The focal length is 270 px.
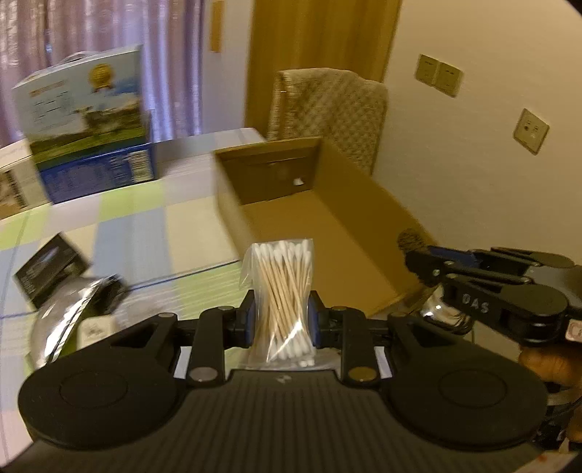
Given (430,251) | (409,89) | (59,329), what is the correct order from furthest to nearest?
(409,89) → (59,329) → (430,251)

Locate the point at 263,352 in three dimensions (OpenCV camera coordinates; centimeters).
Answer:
(-1.0, 5.8, 12.0)

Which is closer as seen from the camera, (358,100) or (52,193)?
(52,193)

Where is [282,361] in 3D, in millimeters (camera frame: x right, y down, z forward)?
(0, 62, 118)

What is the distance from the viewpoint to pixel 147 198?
1.680ft

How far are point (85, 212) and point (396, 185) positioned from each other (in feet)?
3.181

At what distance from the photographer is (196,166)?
60.8cm

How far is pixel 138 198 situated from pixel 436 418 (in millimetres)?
588

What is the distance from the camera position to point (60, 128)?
0.370 m

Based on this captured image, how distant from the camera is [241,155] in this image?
0.445 meters

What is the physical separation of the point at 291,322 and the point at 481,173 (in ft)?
2.516

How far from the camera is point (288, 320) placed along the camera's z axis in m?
0.129

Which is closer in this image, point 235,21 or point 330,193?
point 330,193

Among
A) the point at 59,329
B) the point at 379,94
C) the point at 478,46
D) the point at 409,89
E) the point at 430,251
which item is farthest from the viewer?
the point at 379,94

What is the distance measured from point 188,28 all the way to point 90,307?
136.9cm

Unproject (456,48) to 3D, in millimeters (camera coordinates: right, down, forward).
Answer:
(501, -526, 530)

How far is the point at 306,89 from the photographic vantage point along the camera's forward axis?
0.707 m

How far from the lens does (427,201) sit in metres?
0.821

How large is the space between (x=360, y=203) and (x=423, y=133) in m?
0.527

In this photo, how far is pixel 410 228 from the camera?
0.358 metres

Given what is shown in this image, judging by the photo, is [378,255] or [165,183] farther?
[165,183]

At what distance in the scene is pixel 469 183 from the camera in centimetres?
65.7

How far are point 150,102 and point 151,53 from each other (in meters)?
0.286
